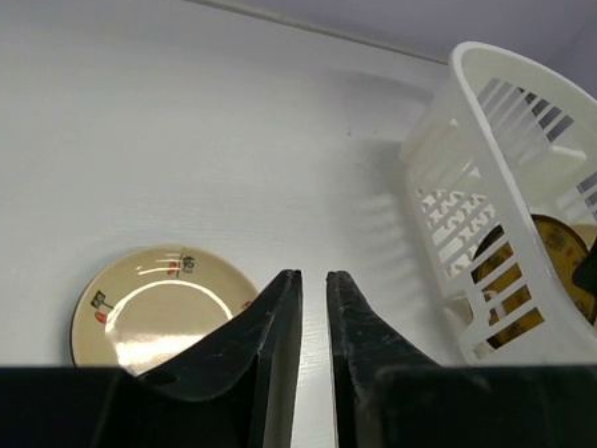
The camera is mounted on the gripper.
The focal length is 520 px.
**Is a rack in the frame?**
yes

**How far are point (x=485, y=103) and point (x=397, y=75) from each other, in inches? Answer in a sentence.**
Point (x=485, y=103) and point (x=397, y=75) sit about 6.8 inches from each other.

**What's the straight distance from the cream plate @ (x=149, y=310) over to point (x=265, y=47), in inches? Answer in a sentence.**
Measured point to point, the cream plate @ (x=149, y=310) and point (x=265, y=47) are 15.9 inches apart.

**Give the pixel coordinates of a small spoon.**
I can't tell, because I don't see any small spoon.

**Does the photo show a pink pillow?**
no

